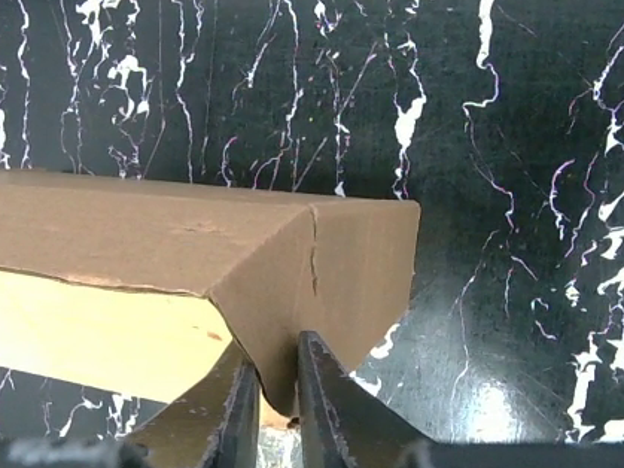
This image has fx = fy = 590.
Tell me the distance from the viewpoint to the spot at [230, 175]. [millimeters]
The camera is 365 millimeters from the spot at [230, 175].
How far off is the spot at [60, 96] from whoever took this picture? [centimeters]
Estimated at 40.5 centimeters.
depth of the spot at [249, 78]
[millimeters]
About 358 millimeters.
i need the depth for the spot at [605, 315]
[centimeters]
Estimated at 29.9 centimeters.
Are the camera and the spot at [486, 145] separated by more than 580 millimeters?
Nope.
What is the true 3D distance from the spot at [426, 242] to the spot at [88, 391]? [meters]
Approximately 0.262 meters.
